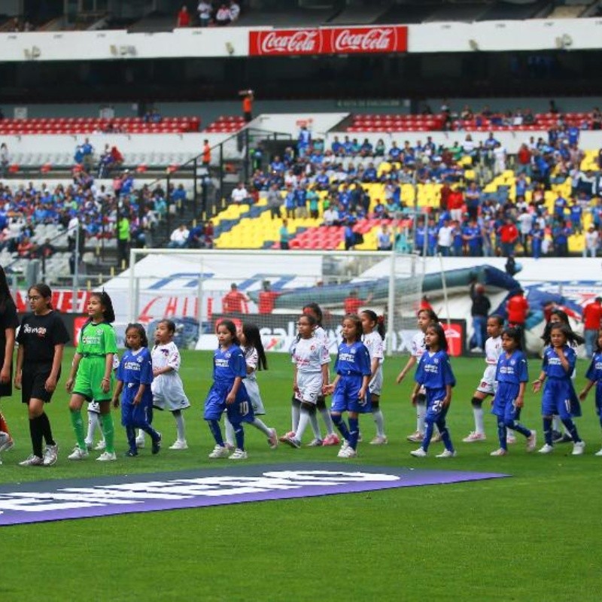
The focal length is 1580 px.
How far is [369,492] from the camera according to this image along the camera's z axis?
14164mm

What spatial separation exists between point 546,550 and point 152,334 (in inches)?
1130

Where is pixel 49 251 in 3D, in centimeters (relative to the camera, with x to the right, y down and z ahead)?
(-811, -159, 5081)

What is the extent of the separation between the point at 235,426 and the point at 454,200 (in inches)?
1236

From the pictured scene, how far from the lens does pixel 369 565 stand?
10273mm

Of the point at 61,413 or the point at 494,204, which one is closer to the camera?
the point at 61,413

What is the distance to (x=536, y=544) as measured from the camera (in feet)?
37.1

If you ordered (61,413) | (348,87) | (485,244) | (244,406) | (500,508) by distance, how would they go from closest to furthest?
1. (500,508)
2. (244,406)
3. (61,413)
4. (485,244)
5. (348,87)

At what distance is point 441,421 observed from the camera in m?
17.5

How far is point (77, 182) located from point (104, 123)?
7.61 meters

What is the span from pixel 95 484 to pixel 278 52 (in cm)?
4845

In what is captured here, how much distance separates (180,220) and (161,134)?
8.04 metres

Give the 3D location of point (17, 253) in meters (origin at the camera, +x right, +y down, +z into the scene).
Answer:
(-9.22, -1.55, 51.31)

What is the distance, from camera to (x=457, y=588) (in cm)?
956

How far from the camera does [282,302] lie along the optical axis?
39625mm

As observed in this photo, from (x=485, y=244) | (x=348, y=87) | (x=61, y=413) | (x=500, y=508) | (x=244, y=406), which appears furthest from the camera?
(x=348, y=87)

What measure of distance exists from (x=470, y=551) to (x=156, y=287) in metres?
31.8

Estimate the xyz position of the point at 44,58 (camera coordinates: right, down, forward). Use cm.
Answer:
(-1050, -995, 6462)

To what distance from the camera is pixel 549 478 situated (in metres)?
15.8

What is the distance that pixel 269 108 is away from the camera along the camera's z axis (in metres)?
64.4

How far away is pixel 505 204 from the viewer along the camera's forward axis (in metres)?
47.6

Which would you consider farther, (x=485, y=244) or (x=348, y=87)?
(x=348, y=87)

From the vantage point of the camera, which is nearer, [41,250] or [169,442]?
[169,442]
